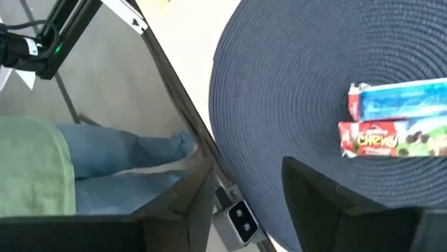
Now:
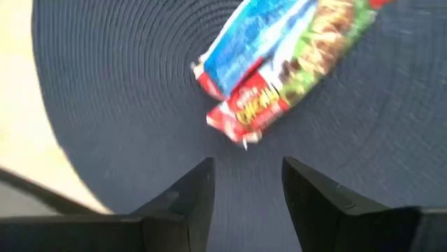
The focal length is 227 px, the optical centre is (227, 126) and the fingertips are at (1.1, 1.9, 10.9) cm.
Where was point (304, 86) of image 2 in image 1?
[416, 153]
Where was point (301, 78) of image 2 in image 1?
[419, 147]
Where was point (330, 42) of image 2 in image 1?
out of view
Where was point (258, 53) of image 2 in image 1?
[406, 113]
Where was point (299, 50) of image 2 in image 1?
[436, 133]
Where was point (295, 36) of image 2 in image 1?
[440, 122]
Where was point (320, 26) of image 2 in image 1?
out of view
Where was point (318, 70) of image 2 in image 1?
[435, 152]
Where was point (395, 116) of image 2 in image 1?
out of view
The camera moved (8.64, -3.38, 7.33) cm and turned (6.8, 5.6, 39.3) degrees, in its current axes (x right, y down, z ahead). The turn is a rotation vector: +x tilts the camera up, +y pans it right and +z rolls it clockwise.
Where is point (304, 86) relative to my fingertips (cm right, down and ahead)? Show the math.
In image 1: (416, 153)
Lens distortion: small
With the camera's turn undone = (416, 153) rotated by (-6.8, -5.6, -39.3) degrees = (366, 66)
Parallax in x = 366 - 304 = 62 px
Pixels from centre = 366 - 227 = 139 px
Depth = (focal length · move right - pixels from centre · move ahead) / parallax = (227 · 8.64 - 139 · 7.33) / 62 = (1961.28 - 1018.87) / 62 = 942.41 / 62 = 15.2 cm
Right of the camera = (x - centre x) · depth / focal length = (304 - 227) · 15.2 / 227 = 5.2 cm
Down from the camera = (y - centre y) · depth / focal length = (86 - 126) · 15.2 / 227 = -2.7 cm
Offset = (right, down, depth) - fingertips = (5.2, -2.7, 15.2) - (1.1, 1.9, 10.9) = (4.1, -4.6, 4.3) cm
Would the fingertips close on that exact spot? no
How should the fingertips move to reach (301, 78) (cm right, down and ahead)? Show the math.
In image 1: (419, 147)
Lens distortion: small
With the camera's turn undone = (419, 147) rotated by (-6.8, -5.6, -39.3) degrees = (364, 60)
Parallax in x = 364 - 301 = 63 px
Pixels from centre = 364 - 227 = 137 px
Depth = (focal length · move right - pixels from centre · move ahead) / parallax = (227 · 8.64 - 137 · 7.33) / 63 = (1961.28 - 1004.21) / 63 = 957.07 / 63 = 15.2 cm
Right of the camera = (x - centre x) · depth / focal length = (301 - 227) · 15.2 / 227 = 5.0 cm
Down from the camera = (y - centre y) · depth / focal length = (78 - 126) · 15.2 / 227 = -3.2 cm
Offset = (right, down, depth) - fingertips = (5.0, -3.2, 15.2) - (1.1, 1.9, 10.9) = (3.9, -5.1, 4.3) cm
Would the fingertips close on that exact spot? no
